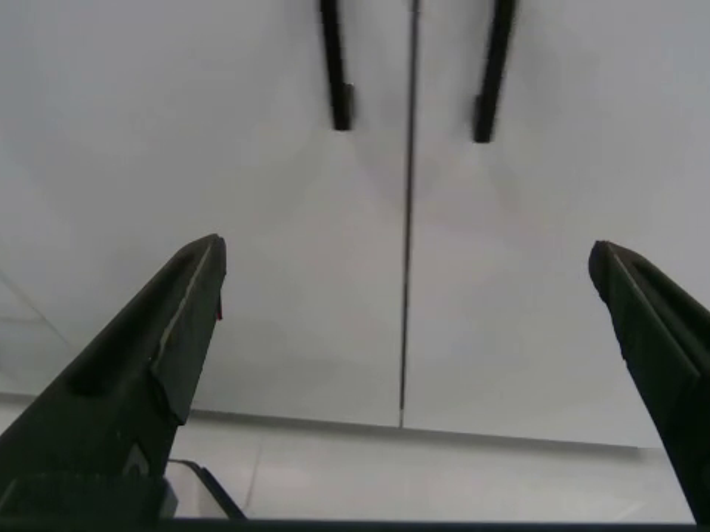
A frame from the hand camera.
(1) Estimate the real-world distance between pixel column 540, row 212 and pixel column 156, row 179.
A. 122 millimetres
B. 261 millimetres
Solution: B
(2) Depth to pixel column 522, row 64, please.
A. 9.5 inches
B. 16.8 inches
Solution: A
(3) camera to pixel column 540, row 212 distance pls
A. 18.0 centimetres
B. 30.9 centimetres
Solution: B
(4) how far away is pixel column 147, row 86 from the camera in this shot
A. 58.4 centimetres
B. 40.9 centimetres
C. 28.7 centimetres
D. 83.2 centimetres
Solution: C
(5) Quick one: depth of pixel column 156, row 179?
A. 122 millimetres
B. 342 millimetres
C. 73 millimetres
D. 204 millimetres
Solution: B
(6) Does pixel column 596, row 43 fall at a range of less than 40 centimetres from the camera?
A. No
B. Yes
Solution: B
